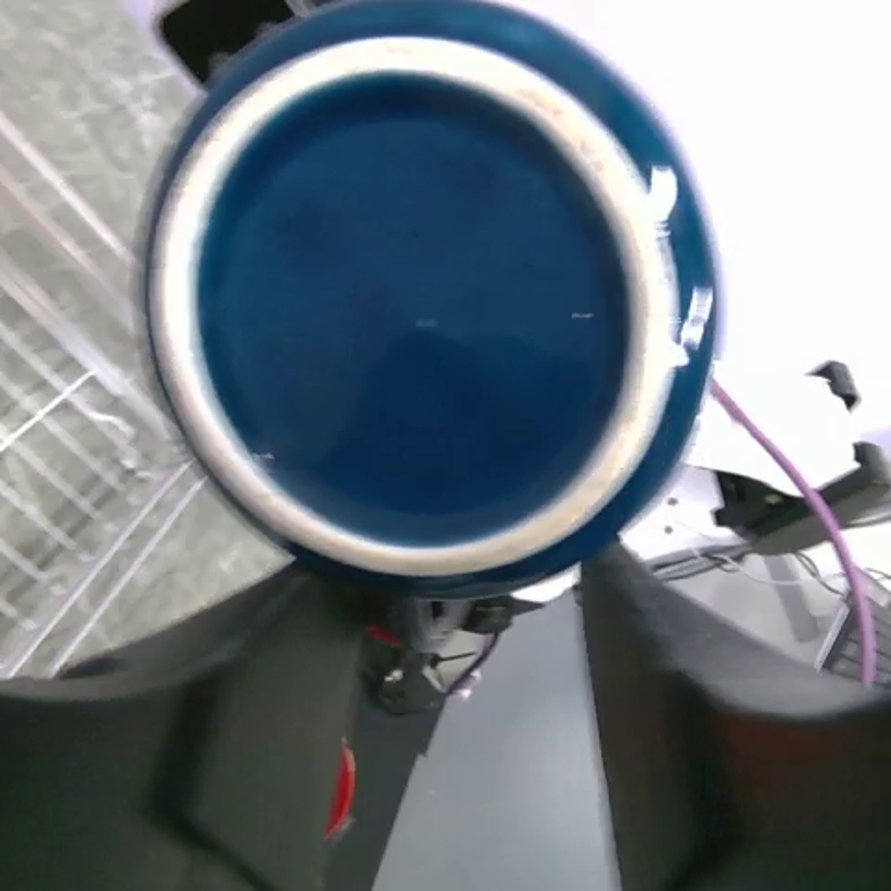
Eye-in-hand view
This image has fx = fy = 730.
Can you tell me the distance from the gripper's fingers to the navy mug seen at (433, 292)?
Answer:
61 millimetres
